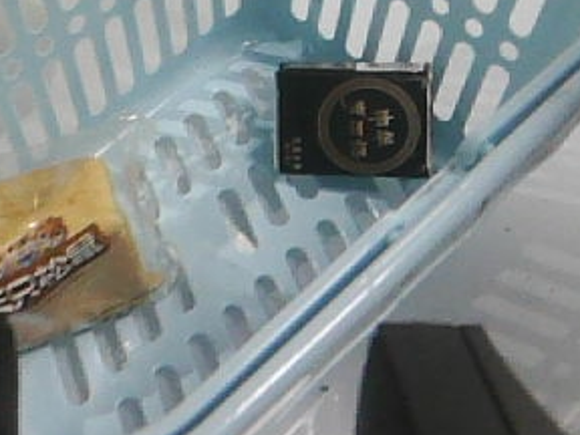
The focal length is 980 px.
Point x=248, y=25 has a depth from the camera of 541 millimetres.
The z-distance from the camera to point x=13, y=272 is 381 millimetres.
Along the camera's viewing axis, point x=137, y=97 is 514 millimetres out.
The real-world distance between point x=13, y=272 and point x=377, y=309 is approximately 168 millimetres.
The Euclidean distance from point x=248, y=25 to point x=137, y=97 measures 77 millimetres.
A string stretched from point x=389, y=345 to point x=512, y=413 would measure 16 millimetres.
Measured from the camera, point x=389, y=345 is 110 millimetres away.
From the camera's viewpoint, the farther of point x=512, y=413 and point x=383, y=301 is point x=383, y=301.
